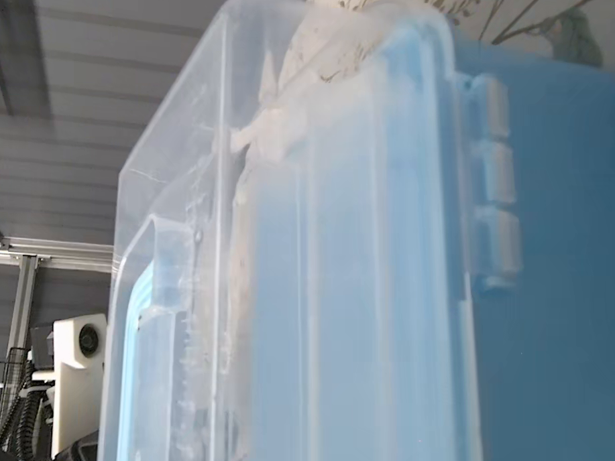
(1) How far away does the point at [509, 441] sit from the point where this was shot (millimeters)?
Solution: Somewhere near 121mm.
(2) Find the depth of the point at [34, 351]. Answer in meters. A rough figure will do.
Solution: Depth: 0.27m.
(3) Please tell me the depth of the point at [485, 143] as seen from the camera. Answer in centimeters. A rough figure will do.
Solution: Roughly 14cm from the viewpoint.
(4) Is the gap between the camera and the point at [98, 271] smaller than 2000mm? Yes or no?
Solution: yes
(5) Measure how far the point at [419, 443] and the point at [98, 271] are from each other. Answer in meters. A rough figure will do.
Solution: ~0.98m
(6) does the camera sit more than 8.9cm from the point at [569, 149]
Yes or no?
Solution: yes
